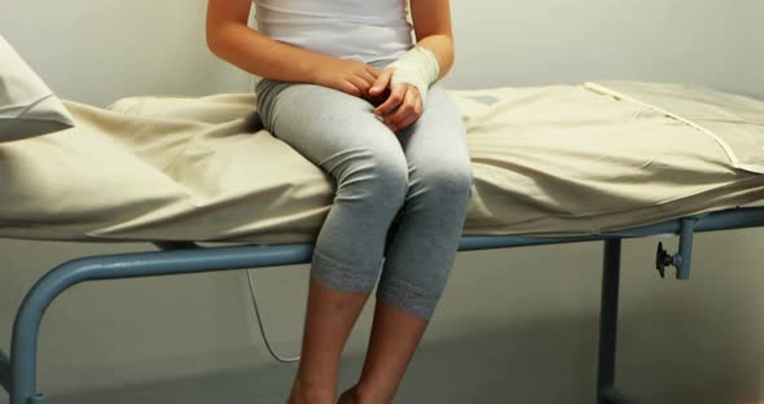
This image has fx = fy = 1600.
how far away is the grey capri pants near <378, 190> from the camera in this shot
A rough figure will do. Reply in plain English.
From where the picture was taken, the grey capri pants near <378, 190> are about 2.4 m away.
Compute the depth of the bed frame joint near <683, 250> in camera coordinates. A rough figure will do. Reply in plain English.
The bed frame joint near <683, 250> lies at roughly 2.8 m from the camera.
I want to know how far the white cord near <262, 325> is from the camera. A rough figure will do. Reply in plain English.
Along the camera's viewing axis, the white cord near <262, 325> is 3.2 m out.
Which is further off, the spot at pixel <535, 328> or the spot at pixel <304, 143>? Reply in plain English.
Of the spot at pixel <535, 328> and the spot at pixel <304, 143>, the one sitting further away is the spot at pixel <535, 328>.
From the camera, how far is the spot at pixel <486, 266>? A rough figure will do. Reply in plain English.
Judging by eye, the spot at pixel <486, 266> is 3.5 m from the camera.
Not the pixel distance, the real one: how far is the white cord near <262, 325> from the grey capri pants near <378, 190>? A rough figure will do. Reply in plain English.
The Euclidean distance from the white cord near <262, 325> to the grey capri pants near <378, 190> measures 0.9 m.
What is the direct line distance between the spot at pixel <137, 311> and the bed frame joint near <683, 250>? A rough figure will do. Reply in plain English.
Measured in 3D, the distance from the spot at pixel <137, 311> to the bed frame joint near <683, 250> is 1.1 m.
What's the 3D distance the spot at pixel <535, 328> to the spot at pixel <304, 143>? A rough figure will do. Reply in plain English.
The spot at pixel <535, 328> and the spot at pixel <304, 143> sit about 1.2 m from each other.
